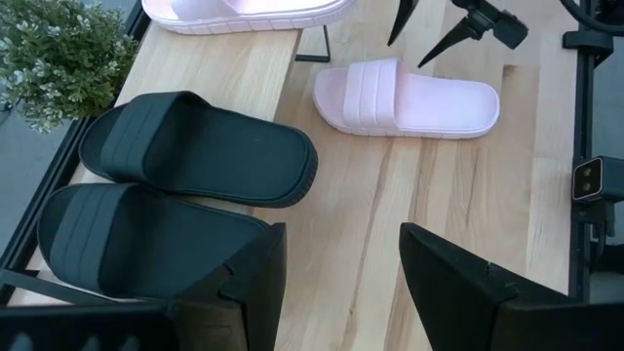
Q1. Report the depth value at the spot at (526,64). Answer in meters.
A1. 0.450 m from the camera.

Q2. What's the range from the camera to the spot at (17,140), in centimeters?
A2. It's about 155.4 cm away.

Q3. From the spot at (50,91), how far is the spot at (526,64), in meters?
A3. Close to 0.623 m.

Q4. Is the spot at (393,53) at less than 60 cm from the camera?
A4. yes

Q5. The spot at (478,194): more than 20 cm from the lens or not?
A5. yes

